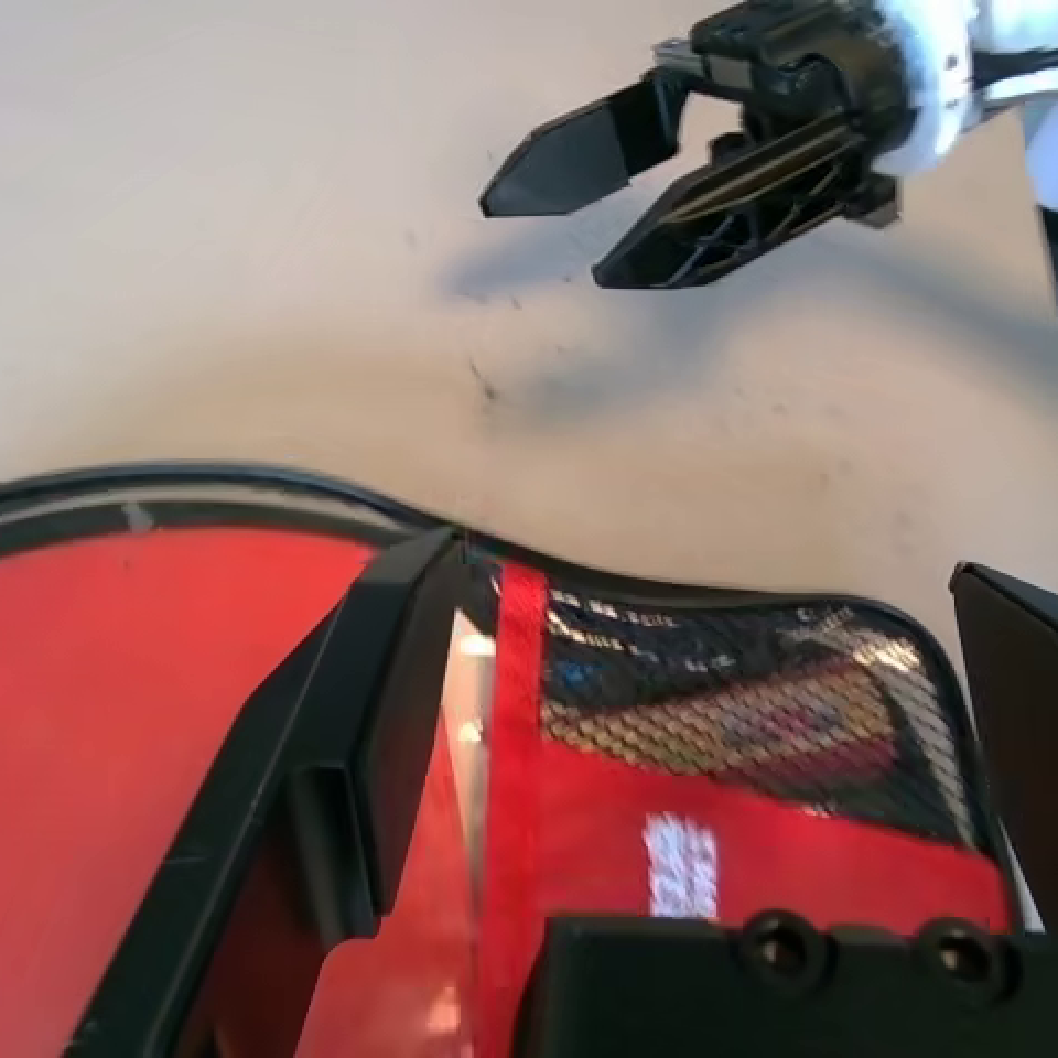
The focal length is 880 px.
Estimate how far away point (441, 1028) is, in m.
0.168
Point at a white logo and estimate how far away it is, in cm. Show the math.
Position in the image: (673, 849)
Edges: (649, 865), (717, 865)
Span in the image = 717 − 649 = 68 px
Physical span ≈ 1.5 cm
Distance = focal length × physical span ÷ span in the image = 880 × 1.5 ÷ 68 = 19.4 cm
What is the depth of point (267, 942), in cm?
7.2
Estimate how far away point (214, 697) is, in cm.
19.4
